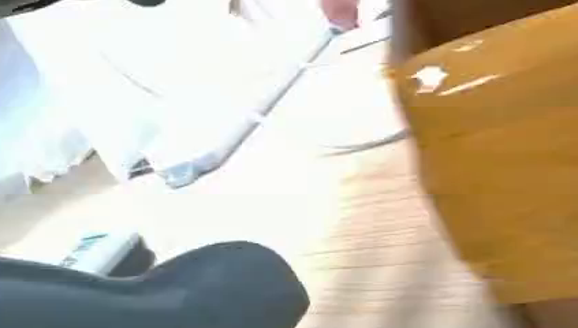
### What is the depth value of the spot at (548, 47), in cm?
9.9 cm

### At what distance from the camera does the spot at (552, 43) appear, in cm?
9.9 cm

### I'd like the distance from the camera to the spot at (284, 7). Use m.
0.851 m

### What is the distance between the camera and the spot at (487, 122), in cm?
10.7 cm

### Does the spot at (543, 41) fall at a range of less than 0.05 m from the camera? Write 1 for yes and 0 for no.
0

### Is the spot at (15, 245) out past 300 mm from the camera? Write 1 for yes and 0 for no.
1

